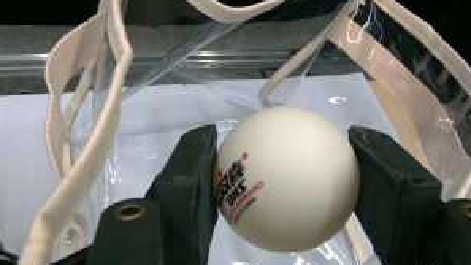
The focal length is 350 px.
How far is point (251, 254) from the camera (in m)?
0.304
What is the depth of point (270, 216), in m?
0.082
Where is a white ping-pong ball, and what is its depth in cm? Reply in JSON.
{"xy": [287, 176], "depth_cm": 8.1}
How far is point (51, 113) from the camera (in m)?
0.146
